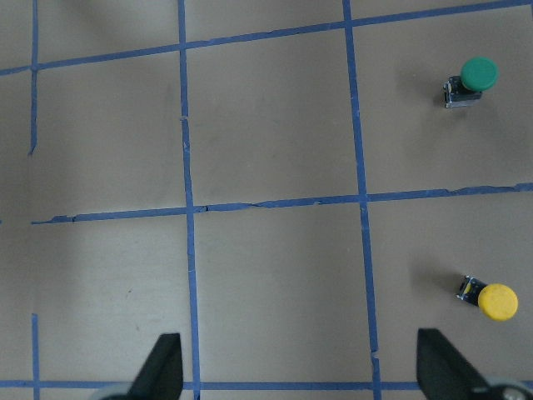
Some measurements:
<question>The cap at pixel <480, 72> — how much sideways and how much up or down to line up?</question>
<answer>Right by 217 mm, up by 166 mm</answer>
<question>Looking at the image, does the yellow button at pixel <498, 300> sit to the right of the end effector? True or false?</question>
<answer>True</answer>
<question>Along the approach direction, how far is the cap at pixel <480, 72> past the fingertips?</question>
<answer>280 mm</answer>
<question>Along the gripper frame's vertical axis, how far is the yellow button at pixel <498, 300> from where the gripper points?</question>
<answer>Down by 74 mm</answer>
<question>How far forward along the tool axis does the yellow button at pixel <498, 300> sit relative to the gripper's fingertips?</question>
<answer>237 mm</answer>
